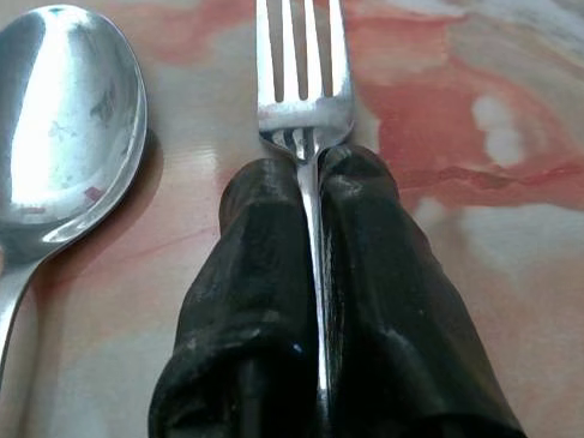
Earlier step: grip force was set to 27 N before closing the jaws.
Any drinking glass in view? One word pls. No
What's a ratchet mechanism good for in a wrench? It lets you keep turning a fastener one way without taking the wrench off between strokes.
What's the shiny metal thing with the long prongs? It's a fork.
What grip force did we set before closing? The grip force was set to 27 N.
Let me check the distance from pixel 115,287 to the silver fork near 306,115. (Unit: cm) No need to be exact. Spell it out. Six centimetres
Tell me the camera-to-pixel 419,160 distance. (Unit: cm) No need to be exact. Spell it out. Twelve centimetres
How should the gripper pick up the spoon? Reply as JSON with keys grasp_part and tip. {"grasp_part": "handle", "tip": "close gently across the narrow handle and lift slowly so it doesn't twist"}
